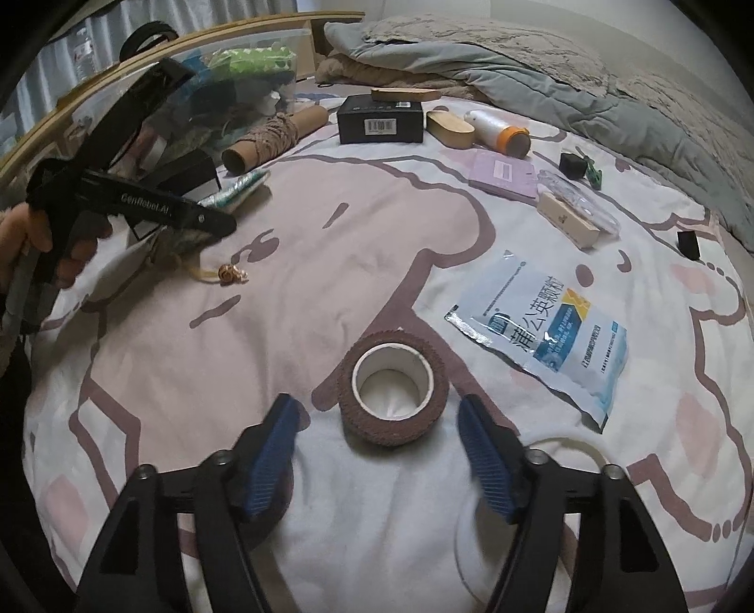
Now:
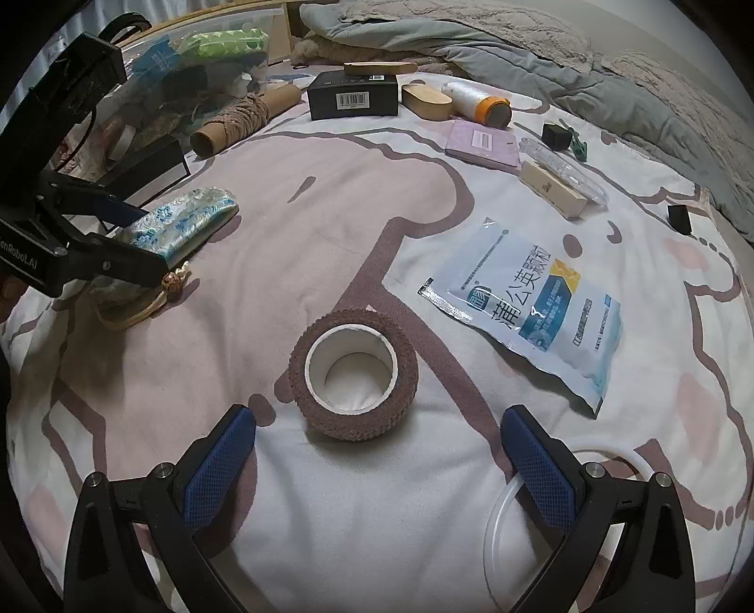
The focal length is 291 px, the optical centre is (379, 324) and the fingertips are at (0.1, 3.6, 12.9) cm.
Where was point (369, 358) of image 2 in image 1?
[399, 374]
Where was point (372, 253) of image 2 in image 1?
[403, 281]
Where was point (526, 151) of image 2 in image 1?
[544, 183]
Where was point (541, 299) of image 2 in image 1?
[553, 325]
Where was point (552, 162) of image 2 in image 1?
[568, 195]
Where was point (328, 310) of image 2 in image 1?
[364, 329]
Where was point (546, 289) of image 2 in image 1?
[559, 316]
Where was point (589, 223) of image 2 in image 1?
[601, 253]
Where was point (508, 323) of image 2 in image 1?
[524, 347]
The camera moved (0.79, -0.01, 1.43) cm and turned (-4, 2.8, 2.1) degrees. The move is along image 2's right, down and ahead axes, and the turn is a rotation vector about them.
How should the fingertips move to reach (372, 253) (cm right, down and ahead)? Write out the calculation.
Match in image 1: (403, 281)
Lens distortion: small
Without the rotation = (403, 281) rotated by (4, -2.8, -2.1) degrees = (387, 260)
Parallax in x = 387 - 372 = 15 px
Pixels from centre = 387 - 379 = 8 px
Depth = (focal length * move right - pixels from centre * move ahead) / parallax = (291 * 0.79 - 8 * 1.43) / 15 = (229.89 - 11.44) / 15 = 218.45 / 15 = 14.6 cm
Right of the camera = (x - centre x) * depth / focal length = (372 - 379) * 14.6 / 291 = -0.4 cm
Down from the camera = (y - centre y) * depth / focal length = (253 - 324) * 14.6 / 291 = -3.6 cm
Offset = (right, down, depth) - fingertips = (-0.4, -3.6, 14.6) - (0.1, 3.6, 12.9) = (-0.5, -7.2, 1.7) cm
Between the fingers? no
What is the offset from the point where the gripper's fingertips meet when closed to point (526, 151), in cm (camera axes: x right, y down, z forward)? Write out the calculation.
Match in image 1: (544, 183)
Lens distortion: too large to triangulate
Depth ≈ 18.4 cm
Right of the camera ≈ 12.0 cm
Down from the camera ≈ -14.1 cm
Offset = (right, down, depth) - fingertips = (12.0, -14.1, 18.4) - (0.1, 3.6, 12.9) = (11.9, -17.7, 5.5) cm
Between the fingers? no
